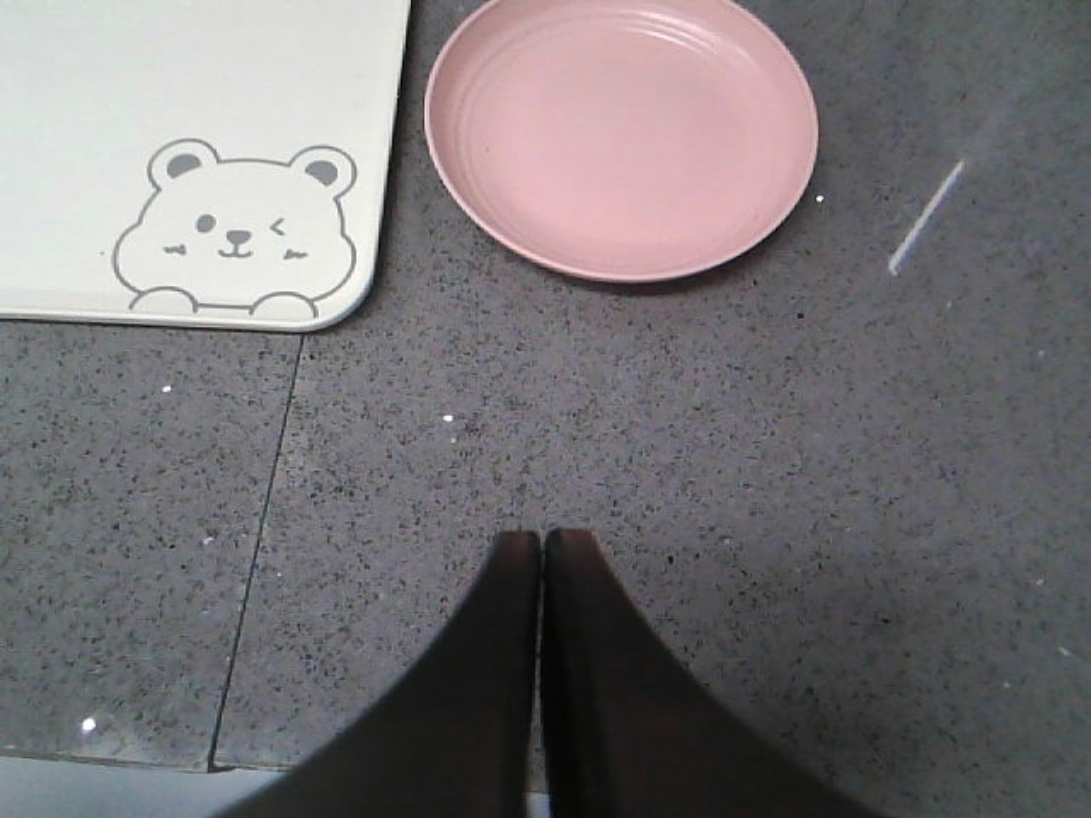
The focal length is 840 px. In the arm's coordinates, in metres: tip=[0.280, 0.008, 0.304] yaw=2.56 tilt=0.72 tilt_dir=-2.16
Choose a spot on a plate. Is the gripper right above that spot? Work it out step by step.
Plate: pixel (631, 140)
Where the gripper would land: (528, 658)
Gap right in the image ≈ 0.051 m
Gap up in the image ≈ 0.262 m
Image right, in the arm's axes = (cos(yaw), sin(yaw)) = (cos(2.56), sin(2.56)) = (-0.836, 0.549)
Image up, in the arm's axes = (-sin(yaw), cos(yaw)) = (-0.549, -0.836)
Move = gap right · image right + gap up · image up = 0.051 · (-0.836, 0.549) + 0.262 · (-0.549, -0.836) = (-0.186, -0.191) m
Target = tip + move = (0.280, 0.008) + (-0.186, -0.191) = (0.094, -0.183) m
Distance to move = √((-0.186)² + (-0.191)²) = 0.267 m
Lined up (within 0.02 m)? 0.267 ≥ 0.02, so no
